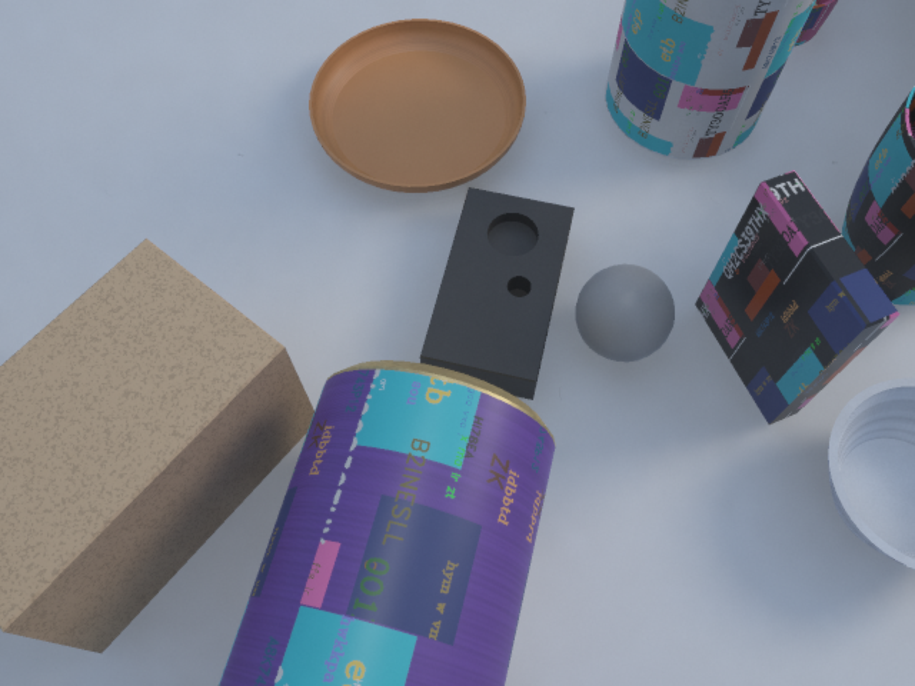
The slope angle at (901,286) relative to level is 77 degrees.
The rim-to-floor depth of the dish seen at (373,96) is 11 mm.
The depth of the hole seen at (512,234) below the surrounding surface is 6 mm.
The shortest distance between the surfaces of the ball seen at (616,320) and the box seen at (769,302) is 16 mm.
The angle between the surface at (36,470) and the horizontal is 0 degrees.
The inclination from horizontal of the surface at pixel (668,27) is 90 degrees.
